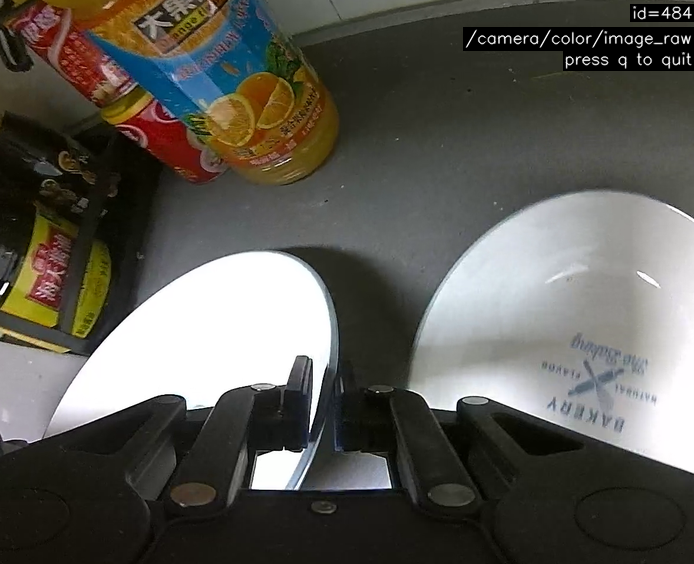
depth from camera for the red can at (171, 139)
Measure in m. about 0.259 m
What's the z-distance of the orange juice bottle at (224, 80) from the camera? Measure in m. about 0.188 m
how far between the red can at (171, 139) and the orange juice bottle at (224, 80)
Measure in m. about 0.091 m
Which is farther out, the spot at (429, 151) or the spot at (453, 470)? the spot at (429, 151)
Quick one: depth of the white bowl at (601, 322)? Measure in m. about 0.183 m
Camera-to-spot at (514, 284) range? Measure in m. about 0.190 m
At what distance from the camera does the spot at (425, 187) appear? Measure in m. about 0.242 m
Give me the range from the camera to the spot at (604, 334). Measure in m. about 0.182 m
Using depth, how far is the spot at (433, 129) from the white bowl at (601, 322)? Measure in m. about 0.147 m
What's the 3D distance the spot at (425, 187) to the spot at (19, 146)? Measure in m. about 0.275 m
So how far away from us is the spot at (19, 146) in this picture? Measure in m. about 0.232 m
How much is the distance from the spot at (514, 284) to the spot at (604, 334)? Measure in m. about 0.053 m
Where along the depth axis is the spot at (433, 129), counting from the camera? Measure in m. about 0.251 m
